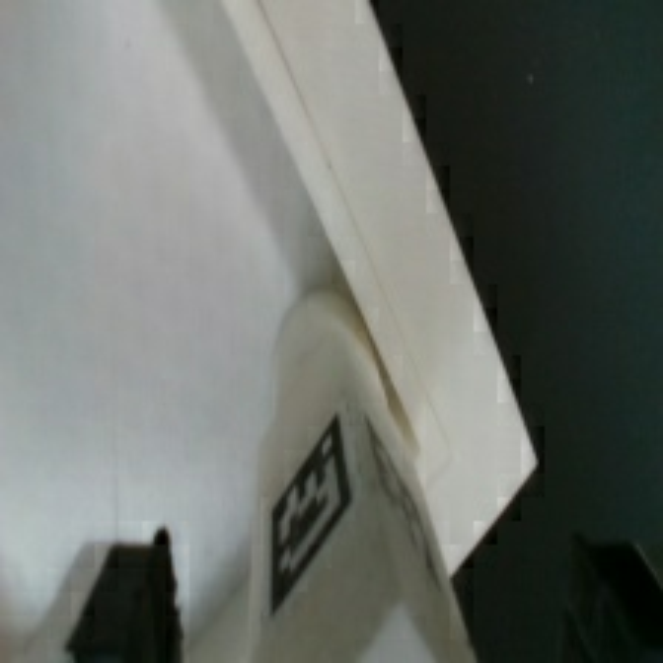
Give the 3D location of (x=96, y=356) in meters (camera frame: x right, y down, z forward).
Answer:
(-0.075, 0.005, 0.147)

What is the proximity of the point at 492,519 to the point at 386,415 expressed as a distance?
48mm

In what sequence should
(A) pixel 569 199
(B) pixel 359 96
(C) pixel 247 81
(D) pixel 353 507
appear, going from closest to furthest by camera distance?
(D) pixel 353 507, (B) pixel 359 96, (C) pixel 247 81, (A) pixel 569 199

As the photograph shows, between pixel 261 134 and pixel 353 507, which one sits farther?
pixel 261 134

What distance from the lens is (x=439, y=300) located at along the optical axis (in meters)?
0.13

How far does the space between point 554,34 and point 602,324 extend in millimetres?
63

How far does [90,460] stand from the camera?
0.503ft

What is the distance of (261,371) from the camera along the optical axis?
155mm

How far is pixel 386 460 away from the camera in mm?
100

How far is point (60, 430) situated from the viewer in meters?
0.15

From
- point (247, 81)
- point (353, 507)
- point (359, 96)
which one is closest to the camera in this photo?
point (353, 507)

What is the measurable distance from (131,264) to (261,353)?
42 millimetres

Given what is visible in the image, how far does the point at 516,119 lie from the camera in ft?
0.50

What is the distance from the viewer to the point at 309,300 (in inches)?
5.71

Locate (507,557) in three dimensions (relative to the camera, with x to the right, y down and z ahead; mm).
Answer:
(68, 52, 187)

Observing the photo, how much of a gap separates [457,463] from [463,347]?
2.1 centimetres

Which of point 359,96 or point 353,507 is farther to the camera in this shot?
point 359,96

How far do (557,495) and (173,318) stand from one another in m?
0.15

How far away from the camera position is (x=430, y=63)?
144 mm

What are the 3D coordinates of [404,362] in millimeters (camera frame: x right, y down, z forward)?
(19, 6, 132)

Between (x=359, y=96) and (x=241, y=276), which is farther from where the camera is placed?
(x=241, y=276)

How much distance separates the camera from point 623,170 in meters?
0.16

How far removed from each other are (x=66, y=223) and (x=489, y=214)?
132mm
